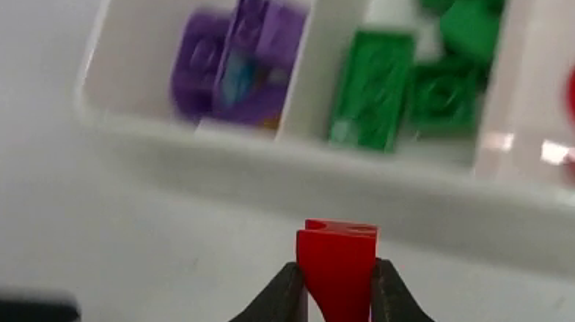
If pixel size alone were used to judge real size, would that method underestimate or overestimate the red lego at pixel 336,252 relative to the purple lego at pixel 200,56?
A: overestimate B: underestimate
A
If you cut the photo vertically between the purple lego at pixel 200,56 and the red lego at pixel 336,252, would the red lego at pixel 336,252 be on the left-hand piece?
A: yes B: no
B
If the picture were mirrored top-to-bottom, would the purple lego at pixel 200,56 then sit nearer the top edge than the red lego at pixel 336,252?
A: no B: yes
A
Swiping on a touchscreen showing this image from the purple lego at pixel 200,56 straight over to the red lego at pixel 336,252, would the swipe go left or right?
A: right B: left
A
